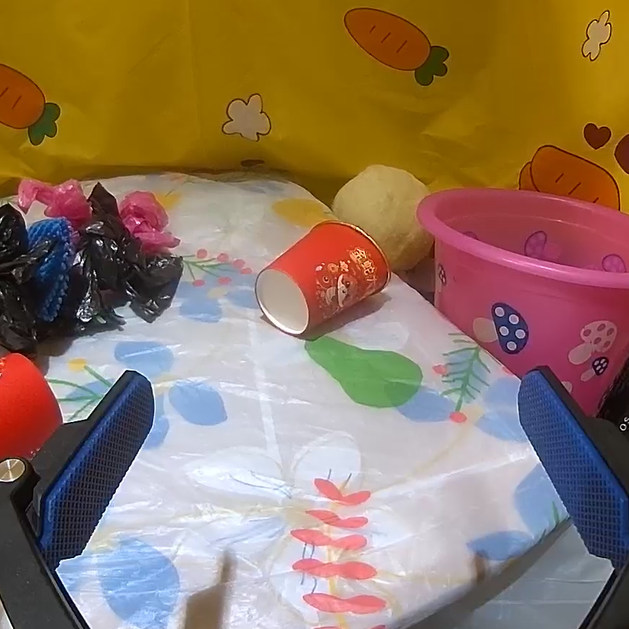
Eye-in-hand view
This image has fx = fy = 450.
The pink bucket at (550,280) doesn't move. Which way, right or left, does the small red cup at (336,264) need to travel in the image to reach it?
right
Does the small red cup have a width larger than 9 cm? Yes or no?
No.
